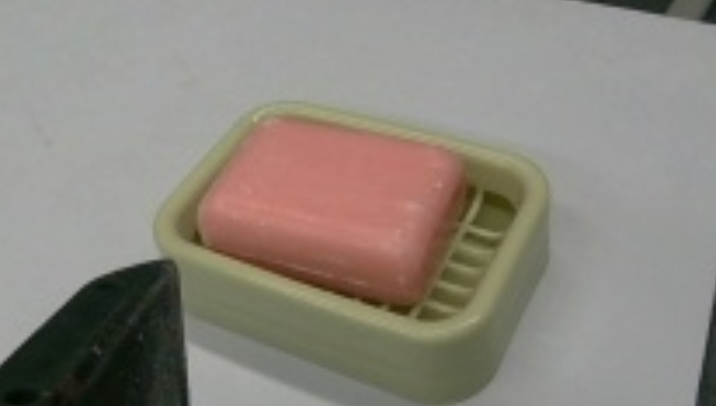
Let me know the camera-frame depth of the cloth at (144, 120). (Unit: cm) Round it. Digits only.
not in the image
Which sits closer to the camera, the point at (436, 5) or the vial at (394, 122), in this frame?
vial not visible
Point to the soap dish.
(481, 320)
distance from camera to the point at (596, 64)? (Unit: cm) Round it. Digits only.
34
